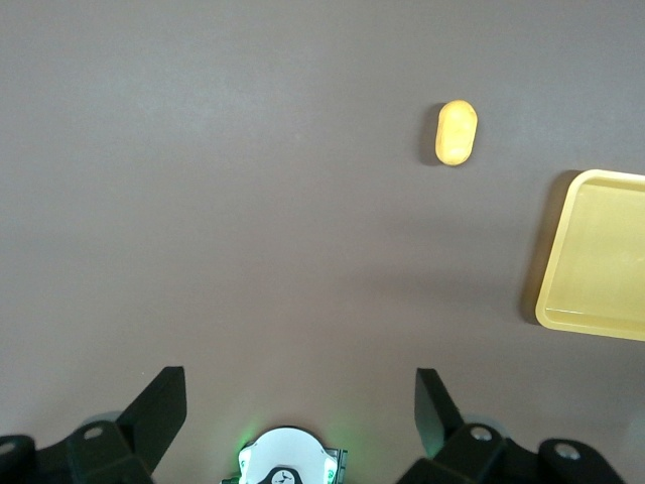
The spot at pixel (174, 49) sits 0.582 m from the camera.
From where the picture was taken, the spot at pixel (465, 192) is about 0.612 m away.
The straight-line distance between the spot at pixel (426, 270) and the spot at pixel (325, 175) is 0.227 m.
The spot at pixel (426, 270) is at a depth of 0.642 m.
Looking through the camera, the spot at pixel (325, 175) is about 0.616 m away.
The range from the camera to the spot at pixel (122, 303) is 0.680 m.
